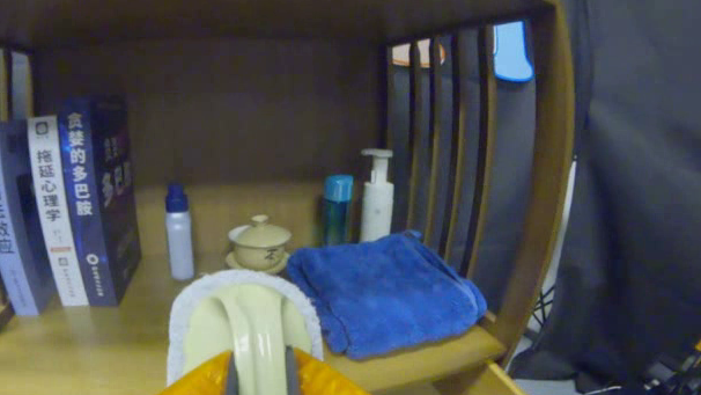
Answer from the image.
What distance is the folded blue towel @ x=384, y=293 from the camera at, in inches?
Looks like 13.6 in.
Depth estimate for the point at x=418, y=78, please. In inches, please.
The camera is 19.7 in from the point at x=418, y=78.
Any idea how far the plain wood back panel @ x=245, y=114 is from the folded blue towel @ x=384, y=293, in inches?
It's about 13.4 in.
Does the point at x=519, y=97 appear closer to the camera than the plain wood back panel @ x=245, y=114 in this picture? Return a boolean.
false
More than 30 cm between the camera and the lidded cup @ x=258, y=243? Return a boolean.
true
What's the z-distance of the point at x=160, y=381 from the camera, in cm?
It's about 24.7 cm away.
